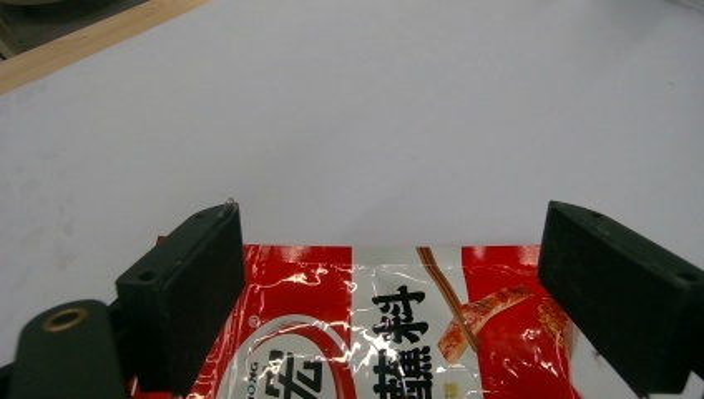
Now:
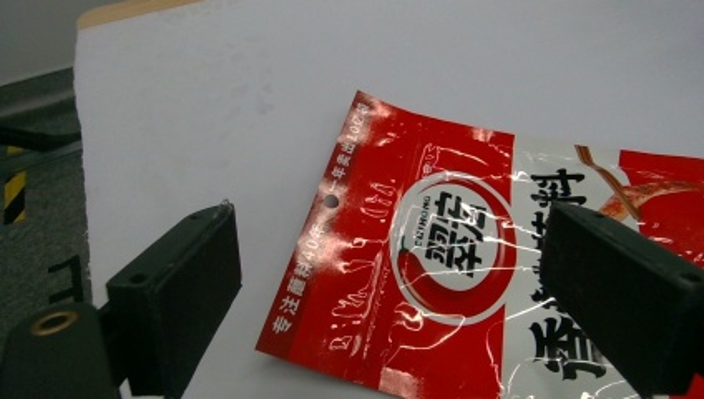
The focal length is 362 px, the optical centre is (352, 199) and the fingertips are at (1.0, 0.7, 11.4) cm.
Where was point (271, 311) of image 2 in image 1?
out of view
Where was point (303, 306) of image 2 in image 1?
out of view
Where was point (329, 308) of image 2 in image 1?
out of view
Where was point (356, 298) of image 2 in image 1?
out of view
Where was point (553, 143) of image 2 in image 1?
[394, 249]
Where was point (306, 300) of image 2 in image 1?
out of view
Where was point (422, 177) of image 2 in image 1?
[247, 334]
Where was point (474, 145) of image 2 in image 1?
[306, 272]
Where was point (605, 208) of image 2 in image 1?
[446, 337]
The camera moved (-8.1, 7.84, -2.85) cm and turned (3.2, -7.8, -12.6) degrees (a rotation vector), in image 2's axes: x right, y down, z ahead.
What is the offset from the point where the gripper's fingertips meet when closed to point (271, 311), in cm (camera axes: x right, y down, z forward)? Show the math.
Same point in image 1: out of view, so can't triangulate
Depth ~ 15.6 cm
Right of the camera = (x - centre x) * depth / focal length = (271 - 352) * 15.6 / 362 = -3.5 cm
Down from the camera = (y - centre y) * depth / focal length = (311 - 199) * 15.6 / 362 = 4.8 cm
Offset = (right, down, depth) - fingertips = (-3.5, 4.8, 15.6) - (1.0, 0.7, 11.4) = (-4.5, 4.1, 4.2) cm
Would closing now pinch that exact spot? no
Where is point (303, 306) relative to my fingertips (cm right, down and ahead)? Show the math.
Same point in image 1: out of view, so can't triangulate
Depth ~ 16.0 cm
Right of the camera = (x - centre x) * depth / focal length = (303 - 352) * 16.0 / 362 = -2.2 cm
Down from the camera = (y - centre y) * depth / focal length = (306 - 199) * 16.0 / 362 = 4.7 cm
Offset = (right, down, depth) - fingertips = (-2.2, 4.7, 16.0) - (1.0, 0.7, 11.4) = (-3.2, 4.0, 4.6) cm
Would closing now pinch that exact spot? no
